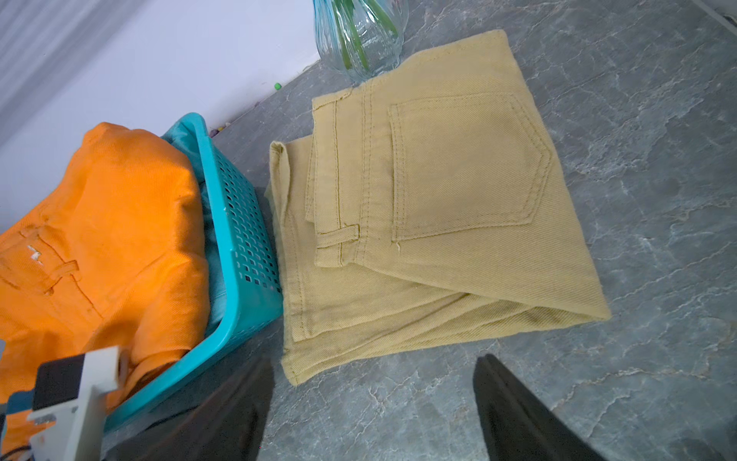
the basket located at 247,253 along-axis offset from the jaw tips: 5.5 inches
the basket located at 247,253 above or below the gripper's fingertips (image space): Above
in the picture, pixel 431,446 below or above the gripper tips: Below
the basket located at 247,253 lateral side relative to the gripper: Left
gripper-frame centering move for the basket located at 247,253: Left 4.4 inches and down 1.5 inches
